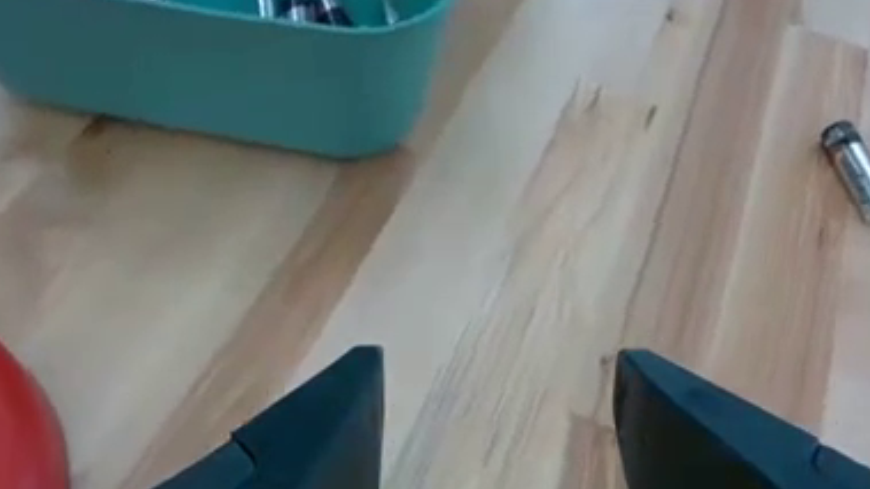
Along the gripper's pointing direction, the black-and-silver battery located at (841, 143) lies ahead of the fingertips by 231 millimeters.
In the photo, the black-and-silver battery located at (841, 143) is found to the right of the gripper.
